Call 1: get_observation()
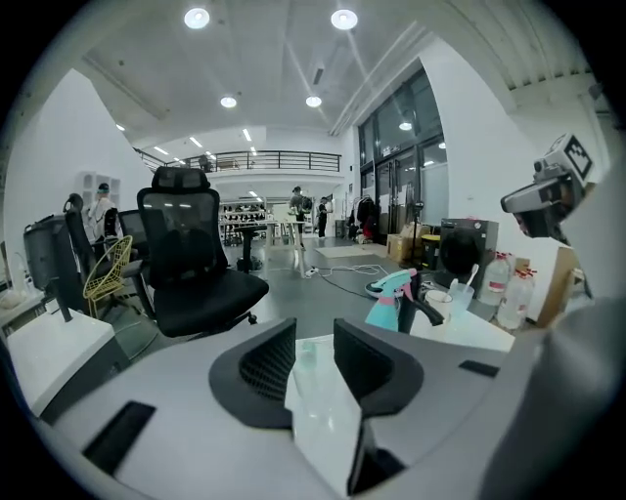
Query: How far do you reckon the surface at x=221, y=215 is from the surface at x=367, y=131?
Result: roughly 638 cm
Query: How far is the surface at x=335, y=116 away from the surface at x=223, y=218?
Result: roughly 603 cm
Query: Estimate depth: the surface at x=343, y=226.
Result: roughly 560 cm
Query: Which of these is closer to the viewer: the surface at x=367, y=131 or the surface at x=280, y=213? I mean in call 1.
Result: the surface at x=280, y=213
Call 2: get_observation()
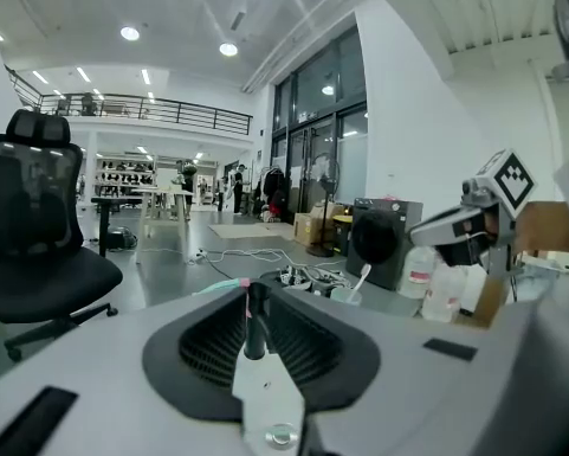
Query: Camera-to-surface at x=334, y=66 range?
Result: roughly 313 cm
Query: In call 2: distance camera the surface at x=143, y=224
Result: roughly 140 cm
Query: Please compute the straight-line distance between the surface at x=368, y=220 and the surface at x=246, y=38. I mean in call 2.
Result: roughly 577 cm
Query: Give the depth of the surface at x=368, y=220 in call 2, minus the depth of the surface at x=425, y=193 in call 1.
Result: -91 cm
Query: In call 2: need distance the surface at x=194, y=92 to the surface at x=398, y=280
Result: roughly 710 cm
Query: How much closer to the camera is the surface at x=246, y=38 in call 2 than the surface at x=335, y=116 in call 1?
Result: 125 cm
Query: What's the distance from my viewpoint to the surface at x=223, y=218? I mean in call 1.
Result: roughly 532 cm
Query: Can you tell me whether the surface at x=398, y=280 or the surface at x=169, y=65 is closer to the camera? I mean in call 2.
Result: the surface at x=398, y=280
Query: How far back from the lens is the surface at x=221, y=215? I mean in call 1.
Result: roughly 523 cm
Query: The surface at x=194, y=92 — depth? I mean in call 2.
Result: roughly 452 cm
